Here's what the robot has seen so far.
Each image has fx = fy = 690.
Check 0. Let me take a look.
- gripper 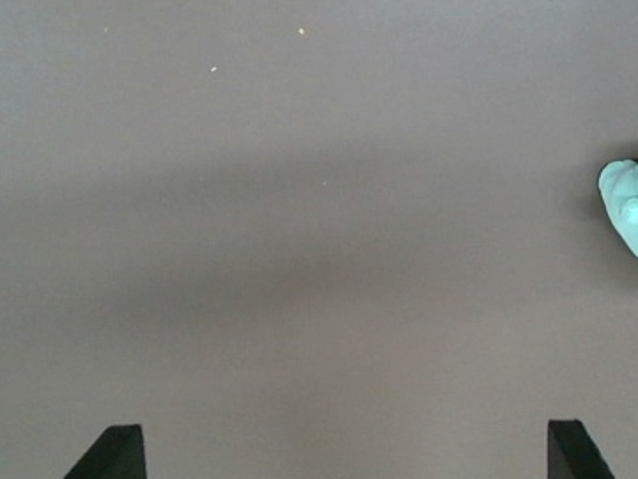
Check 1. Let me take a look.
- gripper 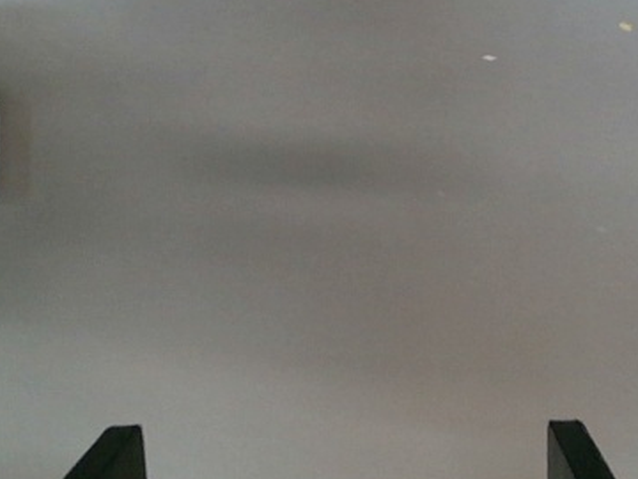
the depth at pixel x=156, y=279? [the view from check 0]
0.657 meters.
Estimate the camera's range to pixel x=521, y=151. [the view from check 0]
0.581 meters.
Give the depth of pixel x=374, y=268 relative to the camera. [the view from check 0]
0.628 meters.
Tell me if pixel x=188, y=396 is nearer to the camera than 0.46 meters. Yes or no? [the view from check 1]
No.
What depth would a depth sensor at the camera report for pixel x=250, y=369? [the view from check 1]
0.566 meters.
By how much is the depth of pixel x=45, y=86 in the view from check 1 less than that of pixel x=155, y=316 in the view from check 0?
0.155 meters.
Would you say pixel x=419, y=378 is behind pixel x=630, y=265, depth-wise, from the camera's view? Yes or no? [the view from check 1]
Yes.
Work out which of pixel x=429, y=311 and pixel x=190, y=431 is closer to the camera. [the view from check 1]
Pixel x=429, y=311.
